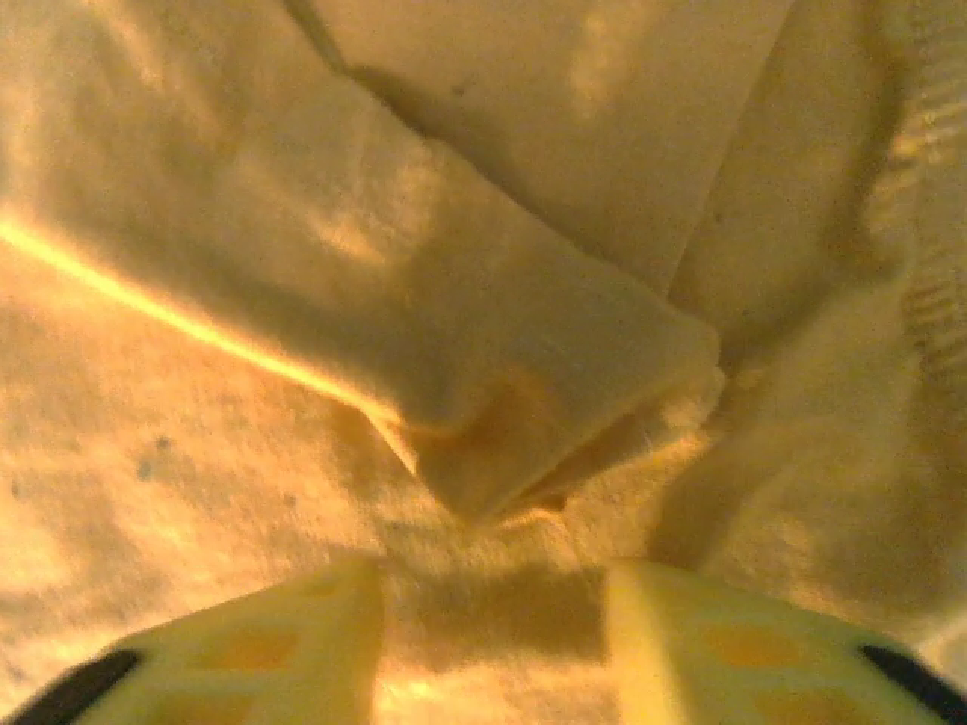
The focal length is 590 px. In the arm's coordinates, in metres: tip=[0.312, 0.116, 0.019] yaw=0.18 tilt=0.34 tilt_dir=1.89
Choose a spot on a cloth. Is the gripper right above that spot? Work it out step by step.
Cloth: at (183, 475)
Going straight down, the gripper lands at: (496, 571)
Gap right in the picture ≈ -0.054 m
Gap up in the picture ≈ 0.015 m
Picture right, in the arm's axes = (cos(yaw), sin(yaw)) = (cos(0.18), sin(0.18)) = (0.984, 0.179)
Picture up, in the arm's axes = (-sin(yaw), cos(yaw)) = (-0.179, 0.984)
Move = gap right * picture right + gap up * picture up = -0.054 * (0.984, 0.179) + 0.015 * (-0.179, 0.984) = (-0.056, 0.005) m
Goal = tip + move = (0.312, 0.116) + (-0.056, 0.005) = (0.256, 0.121) m
Length of the move = sqrt((-0.056)^2 + 0.005^2) = 0.056 m
Lined up (within 0.02 m)? 0.056 >= 0.02, so no
